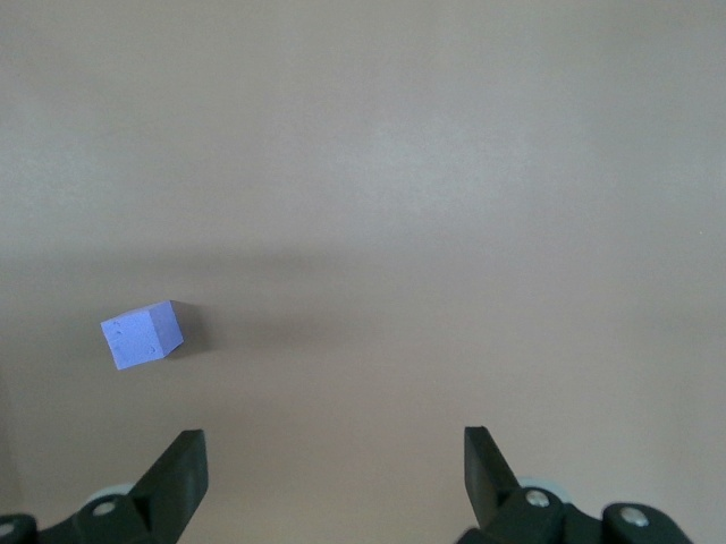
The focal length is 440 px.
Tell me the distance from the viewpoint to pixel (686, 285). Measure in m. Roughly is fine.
0.60m

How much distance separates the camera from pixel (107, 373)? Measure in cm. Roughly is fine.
58cm

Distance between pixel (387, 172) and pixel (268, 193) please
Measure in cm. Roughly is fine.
15cm

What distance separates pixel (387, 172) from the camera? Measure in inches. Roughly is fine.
22in

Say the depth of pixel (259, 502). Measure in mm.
622mm

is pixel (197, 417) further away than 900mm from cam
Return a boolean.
False

